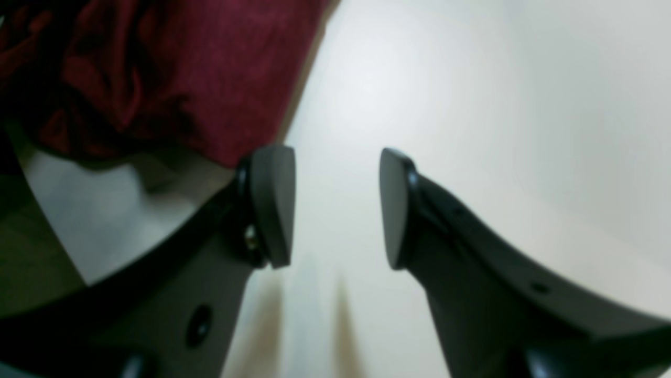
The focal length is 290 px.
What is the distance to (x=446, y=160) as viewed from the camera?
0.198 metres

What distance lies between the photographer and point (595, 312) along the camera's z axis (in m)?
0.045

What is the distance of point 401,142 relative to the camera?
0.201 m

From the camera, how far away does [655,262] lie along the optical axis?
19.1cm

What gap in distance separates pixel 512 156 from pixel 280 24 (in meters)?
0.179

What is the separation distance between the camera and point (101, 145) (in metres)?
0.184

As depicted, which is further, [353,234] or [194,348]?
[353,234]

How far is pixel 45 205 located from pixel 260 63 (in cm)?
17.3

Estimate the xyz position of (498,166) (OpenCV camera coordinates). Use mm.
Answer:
(111, -16, 197)

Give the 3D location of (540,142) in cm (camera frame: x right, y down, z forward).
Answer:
(14.3, -3.3, 20.0)

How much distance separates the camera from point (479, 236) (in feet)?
0.219

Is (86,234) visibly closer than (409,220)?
No

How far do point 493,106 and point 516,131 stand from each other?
0.023m

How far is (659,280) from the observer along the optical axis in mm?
189

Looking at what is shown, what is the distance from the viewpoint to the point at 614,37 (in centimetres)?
21.7

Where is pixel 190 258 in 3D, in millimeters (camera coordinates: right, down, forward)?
(-32, 15, 62)

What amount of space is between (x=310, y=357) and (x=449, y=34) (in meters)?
0.243

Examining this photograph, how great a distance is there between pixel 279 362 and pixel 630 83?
0.316 metres

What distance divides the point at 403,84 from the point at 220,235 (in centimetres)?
17.8

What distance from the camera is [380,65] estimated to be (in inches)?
8.25
